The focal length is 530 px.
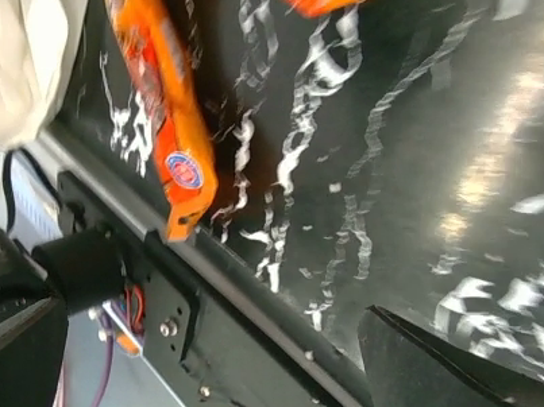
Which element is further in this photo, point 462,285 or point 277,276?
point 277,276

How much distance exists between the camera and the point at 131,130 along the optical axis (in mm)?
378

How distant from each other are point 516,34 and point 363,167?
0.263 ft

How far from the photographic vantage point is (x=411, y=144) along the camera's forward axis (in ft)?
0.75

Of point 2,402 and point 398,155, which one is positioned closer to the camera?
point 2,402

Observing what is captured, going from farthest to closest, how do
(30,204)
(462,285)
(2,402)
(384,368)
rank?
(30,204), (462,285), (384,368), (2,402)

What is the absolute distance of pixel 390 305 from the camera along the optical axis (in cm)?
25.5

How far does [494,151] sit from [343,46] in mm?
79

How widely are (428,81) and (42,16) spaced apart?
29.0 centimetres

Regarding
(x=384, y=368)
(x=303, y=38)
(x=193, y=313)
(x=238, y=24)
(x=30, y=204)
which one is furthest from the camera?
(x=30, y=204)

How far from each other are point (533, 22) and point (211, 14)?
0.16 m

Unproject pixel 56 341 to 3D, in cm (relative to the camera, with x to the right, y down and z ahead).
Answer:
(-5.7, 3.6, 13.1)

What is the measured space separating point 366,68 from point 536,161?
0.255 ft

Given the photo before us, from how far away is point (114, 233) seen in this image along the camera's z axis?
407 mm

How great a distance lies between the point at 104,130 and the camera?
1.329 feet

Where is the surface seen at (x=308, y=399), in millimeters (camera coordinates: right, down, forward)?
(22, 117, 311)

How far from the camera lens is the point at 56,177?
1.587ft

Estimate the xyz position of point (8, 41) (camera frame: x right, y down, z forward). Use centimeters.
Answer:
(-20.0, -12.4, 39.0)

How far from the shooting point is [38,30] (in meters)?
0.38

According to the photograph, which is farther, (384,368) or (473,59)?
(473,59)

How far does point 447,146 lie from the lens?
0.22 meters

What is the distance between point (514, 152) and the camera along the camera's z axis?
20.2cm

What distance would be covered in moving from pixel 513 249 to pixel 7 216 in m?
0.56
